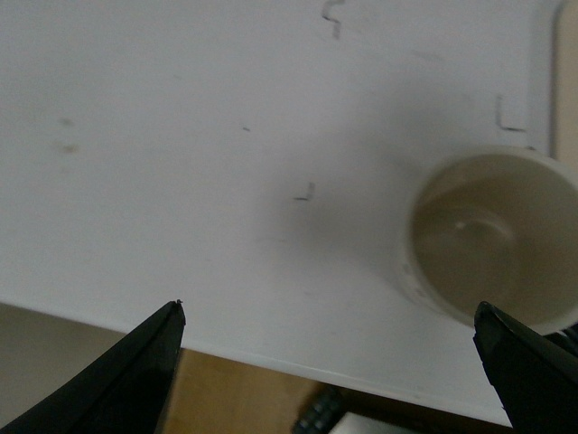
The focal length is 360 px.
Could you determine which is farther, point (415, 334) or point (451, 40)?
point (451, 40)

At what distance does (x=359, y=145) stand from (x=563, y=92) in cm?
15.9

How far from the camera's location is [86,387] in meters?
0.067

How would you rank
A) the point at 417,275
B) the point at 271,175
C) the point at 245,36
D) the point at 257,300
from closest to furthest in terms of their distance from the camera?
the point at 417,275
the point at 257,300
the point at 271,175
the point at 245,36

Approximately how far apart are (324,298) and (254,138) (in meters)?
0.147

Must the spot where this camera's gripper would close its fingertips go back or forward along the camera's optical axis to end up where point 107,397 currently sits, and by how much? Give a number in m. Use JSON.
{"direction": "back", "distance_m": 0.036}

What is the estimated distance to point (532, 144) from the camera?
271mm

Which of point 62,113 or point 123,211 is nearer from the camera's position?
point 123,211

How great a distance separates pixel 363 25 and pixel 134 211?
10.26 inches

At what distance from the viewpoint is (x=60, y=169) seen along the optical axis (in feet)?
1.094

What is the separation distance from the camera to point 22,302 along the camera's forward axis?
0.304m

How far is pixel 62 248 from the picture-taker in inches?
12.24

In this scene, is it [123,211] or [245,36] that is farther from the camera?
[245,36]

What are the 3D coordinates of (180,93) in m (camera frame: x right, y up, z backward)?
(-0.101, 0.120, -0.335)

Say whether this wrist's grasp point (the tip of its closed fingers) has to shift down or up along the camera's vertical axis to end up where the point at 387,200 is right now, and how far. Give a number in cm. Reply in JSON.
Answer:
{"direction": "up", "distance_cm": 3.8}

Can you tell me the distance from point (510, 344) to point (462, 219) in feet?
0.636

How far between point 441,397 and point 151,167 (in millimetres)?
288

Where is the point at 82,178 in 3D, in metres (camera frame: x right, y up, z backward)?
(-0.188, 0.040, -0.327)

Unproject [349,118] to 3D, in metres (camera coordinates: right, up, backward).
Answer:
(0.050, 0.086, -0.301)

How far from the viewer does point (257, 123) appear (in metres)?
0.313

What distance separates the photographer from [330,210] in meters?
0.282

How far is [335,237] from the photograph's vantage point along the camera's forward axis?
0.276 meters

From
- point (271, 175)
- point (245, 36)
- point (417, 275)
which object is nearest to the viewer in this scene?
point (417, 275)

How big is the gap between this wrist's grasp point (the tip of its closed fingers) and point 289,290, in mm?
172

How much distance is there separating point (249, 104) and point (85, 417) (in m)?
0.293

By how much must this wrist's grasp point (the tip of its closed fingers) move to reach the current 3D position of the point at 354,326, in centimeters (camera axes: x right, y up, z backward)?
(3.8, -5.3, -15.5)

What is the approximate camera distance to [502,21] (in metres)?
0.300
